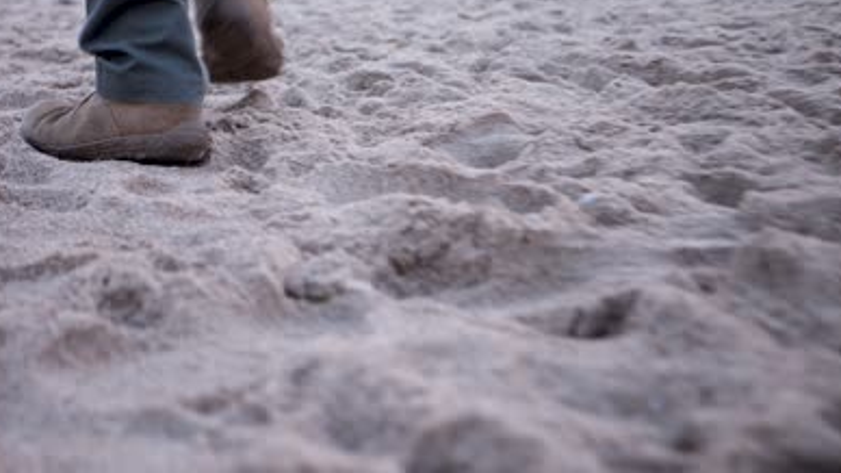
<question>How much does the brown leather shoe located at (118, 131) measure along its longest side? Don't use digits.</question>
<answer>Twenty-seven centimetres.</answer>
